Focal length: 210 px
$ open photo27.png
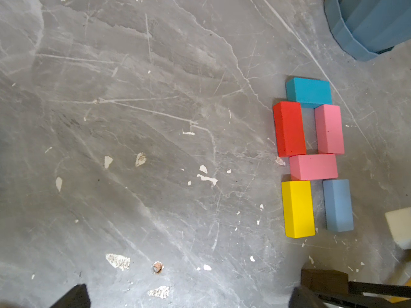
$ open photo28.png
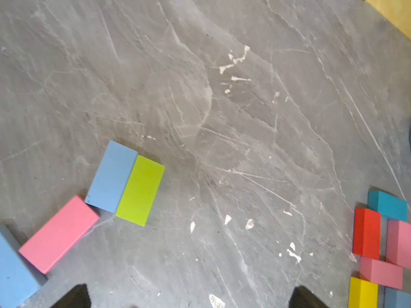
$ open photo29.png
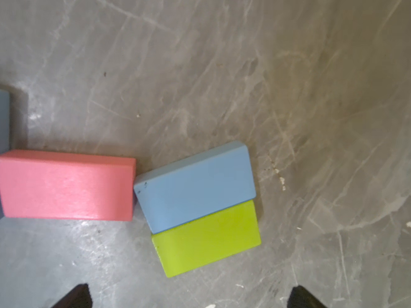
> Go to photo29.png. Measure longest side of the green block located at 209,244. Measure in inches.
2.4 inches or so.
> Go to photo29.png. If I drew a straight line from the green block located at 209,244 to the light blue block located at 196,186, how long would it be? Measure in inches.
The distance is about 1.4 inches.
